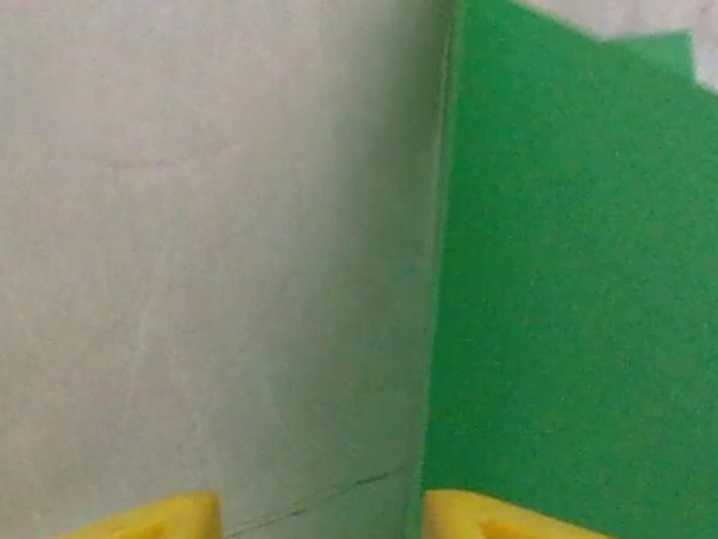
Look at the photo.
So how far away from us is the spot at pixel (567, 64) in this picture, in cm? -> 11.5 cm
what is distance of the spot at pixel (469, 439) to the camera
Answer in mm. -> 130 mm
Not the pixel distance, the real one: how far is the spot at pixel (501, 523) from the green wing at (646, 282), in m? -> 0.045 m
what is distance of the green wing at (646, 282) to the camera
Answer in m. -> 0.113 m
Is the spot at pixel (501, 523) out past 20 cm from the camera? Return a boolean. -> false
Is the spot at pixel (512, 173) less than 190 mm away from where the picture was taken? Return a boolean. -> true
